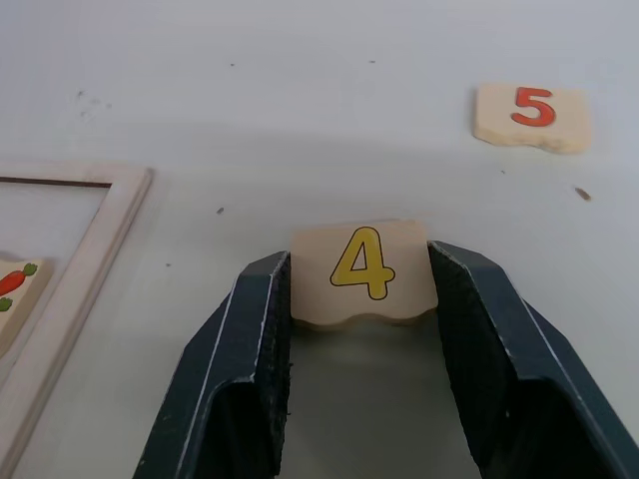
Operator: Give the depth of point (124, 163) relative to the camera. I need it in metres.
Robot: It's about 0.129 metres away.
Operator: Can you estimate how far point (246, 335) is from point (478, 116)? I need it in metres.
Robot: My estimate is 0.112 metres.
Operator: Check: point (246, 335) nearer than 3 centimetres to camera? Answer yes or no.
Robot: no
